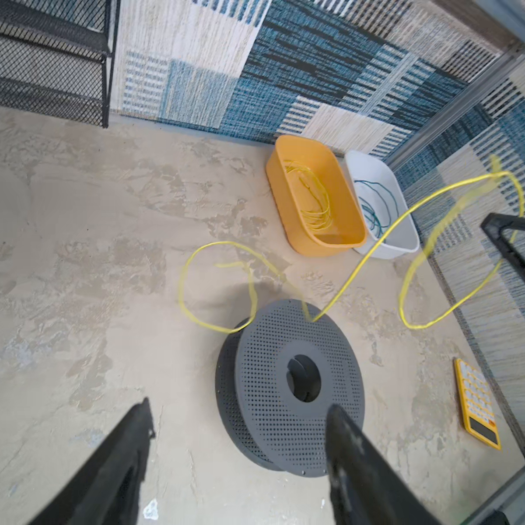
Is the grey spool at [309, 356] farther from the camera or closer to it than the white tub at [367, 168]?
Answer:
Closer
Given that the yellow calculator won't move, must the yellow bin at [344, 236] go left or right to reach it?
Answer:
Right
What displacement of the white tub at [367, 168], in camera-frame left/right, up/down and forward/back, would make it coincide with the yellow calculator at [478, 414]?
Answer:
150mm to the right, then 490mm down, then 154mm back
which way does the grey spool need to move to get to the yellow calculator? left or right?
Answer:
Right
